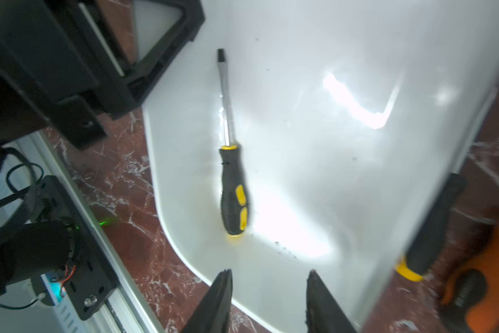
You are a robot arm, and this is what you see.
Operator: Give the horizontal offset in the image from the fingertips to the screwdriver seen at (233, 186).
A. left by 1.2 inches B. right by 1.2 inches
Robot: A.
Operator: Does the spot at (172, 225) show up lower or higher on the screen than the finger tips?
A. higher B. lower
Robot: A.
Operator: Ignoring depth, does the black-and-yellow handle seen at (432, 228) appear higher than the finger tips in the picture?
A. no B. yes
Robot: B.
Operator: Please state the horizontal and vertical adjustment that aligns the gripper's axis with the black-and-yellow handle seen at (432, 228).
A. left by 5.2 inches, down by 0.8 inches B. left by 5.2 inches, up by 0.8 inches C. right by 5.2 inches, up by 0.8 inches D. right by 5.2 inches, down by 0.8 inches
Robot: D.
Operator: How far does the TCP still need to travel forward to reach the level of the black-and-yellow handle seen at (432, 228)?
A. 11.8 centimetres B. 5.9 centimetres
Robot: B.
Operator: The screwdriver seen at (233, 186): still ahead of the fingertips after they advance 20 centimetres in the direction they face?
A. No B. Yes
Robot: A.
